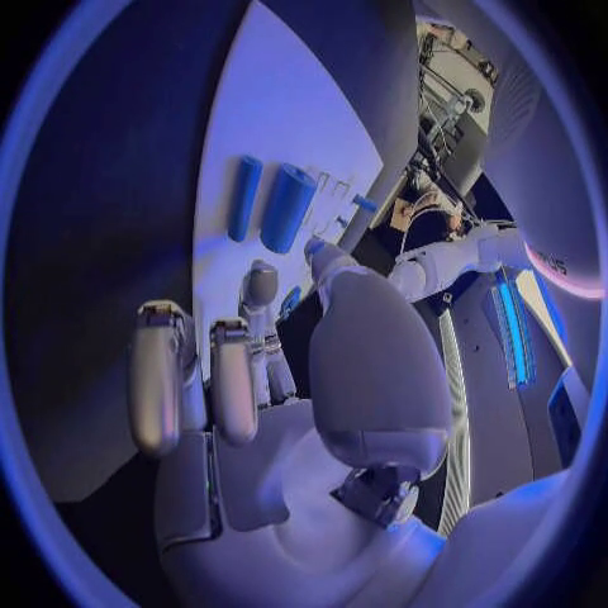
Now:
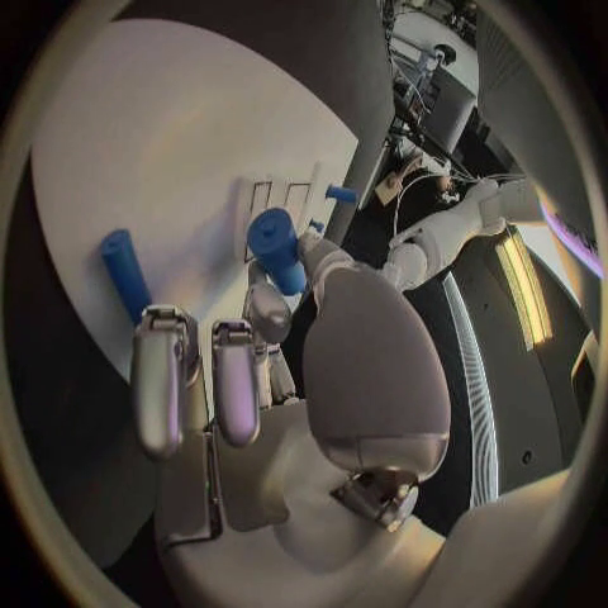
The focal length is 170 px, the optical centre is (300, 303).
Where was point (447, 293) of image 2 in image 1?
[442, 327]
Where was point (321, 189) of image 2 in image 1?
[351, 194]
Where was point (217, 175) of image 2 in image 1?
[301, 155]
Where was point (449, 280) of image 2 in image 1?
[445, 317]
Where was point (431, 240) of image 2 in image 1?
[432, 263]
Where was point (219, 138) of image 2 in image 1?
[309, 133]
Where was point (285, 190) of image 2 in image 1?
[334, 184]
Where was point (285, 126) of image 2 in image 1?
[342, 139]
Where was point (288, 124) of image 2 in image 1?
[343, 139]
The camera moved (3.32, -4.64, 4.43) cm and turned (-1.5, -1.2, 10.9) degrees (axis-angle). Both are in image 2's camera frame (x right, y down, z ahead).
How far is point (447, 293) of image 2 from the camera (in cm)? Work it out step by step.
Match in image 1: (442, 327)
Lens distortion: too large to triangulate
Estimated depth: about 215.0 cm
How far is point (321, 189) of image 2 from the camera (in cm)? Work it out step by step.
Match in image 1: (351, 194)
Lens distortion: too large to triangulate
Estimated depth: about 22.3 cm
